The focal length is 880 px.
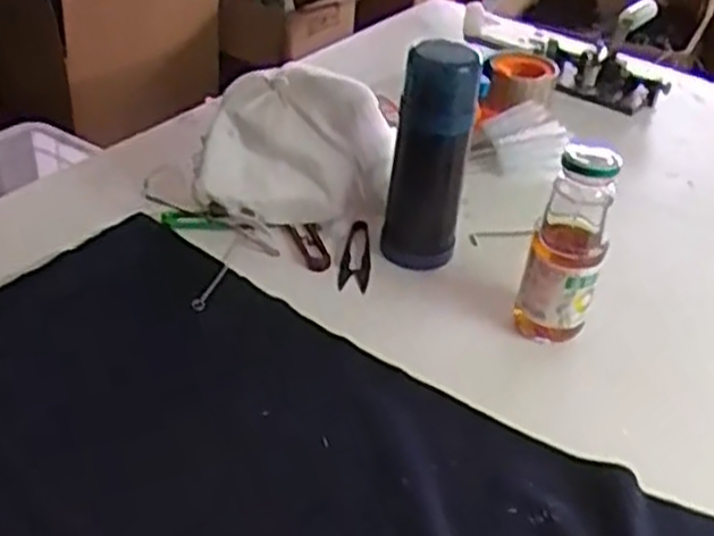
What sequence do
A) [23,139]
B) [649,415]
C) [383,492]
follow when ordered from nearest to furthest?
[383,492]
[649,415]
[23,139]

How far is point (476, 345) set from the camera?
0.720 m

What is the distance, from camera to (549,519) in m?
0.584

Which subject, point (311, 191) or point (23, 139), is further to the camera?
point (23, 139)

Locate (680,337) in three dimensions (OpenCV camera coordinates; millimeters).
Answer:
(273, 59, 740)

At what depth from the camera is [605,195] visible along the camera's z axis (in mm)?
654

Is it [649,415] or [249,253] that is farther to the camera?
[249,253]

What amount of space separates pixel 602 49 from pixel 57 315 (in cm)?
72.2

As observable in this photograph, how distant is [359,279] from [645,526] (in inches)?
12.16

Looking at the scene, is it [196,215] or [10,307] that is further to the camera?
[196,215]

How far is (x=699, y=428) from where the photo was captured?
656mm

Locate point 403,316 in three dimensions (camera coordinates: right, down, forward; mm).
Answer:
(39, 41, 738)

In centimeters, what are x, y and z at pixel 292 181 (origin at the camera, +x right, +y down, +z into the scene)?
(-5.8, -7.8, 79.0)

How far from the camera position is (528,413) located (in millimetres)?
668

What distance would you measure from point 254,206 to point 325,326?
0.145 m

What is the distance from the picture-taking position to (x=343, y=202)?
2.641ft

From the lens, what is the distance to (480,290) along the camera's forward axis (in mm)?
768

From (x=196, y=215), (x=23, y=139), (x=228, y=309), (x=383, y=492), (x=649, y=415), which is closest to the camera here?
(x=383, y=492)

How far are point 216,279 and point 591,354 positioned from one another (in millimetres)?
319

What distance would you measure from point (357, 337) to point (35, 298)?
0.272 m

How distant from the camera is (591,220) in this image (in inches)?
25.97

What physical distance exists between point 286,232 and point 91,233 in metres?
0.179

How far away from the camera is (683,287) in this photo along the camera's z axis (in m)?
0.796
